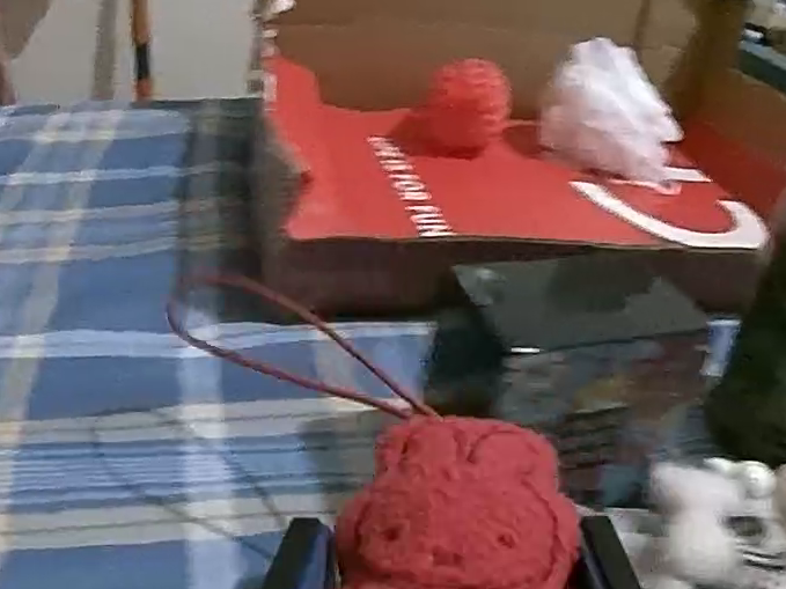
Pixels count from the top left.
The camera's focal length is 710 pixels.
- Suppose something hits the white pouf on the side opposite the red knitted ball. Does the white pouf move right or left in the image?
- left
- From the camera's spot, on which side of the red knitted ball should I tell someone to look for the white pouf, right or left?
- right
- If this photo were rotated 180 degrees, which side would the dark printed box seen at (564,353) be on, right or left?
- left
